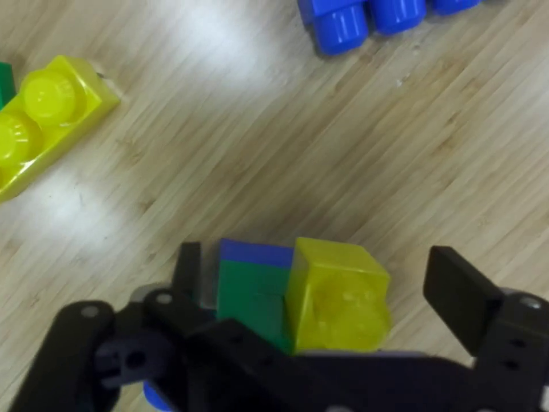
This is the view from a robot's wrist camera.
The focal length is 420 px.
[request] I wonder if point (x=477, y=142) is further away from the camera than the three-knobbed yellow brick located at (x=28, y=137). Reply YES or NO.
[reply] YES
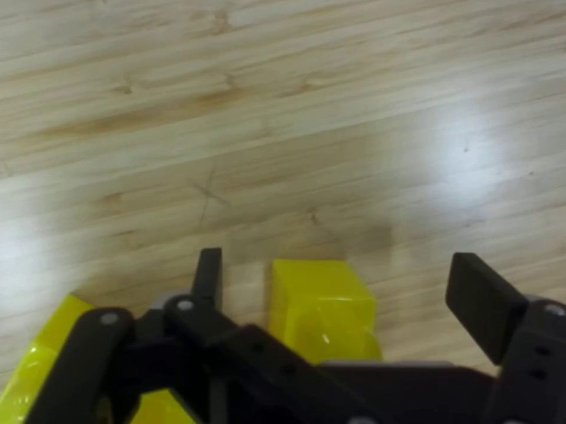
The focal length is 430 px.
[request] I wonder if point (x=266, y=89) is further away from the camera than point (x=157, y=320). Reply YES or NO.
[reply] YES
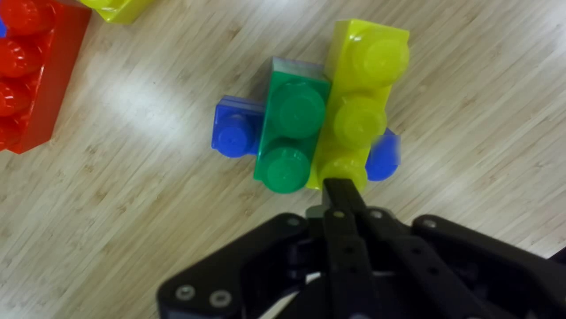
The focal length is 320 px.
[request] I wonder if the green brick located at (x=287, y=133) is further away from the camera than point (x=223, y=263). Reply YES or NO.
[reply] YES
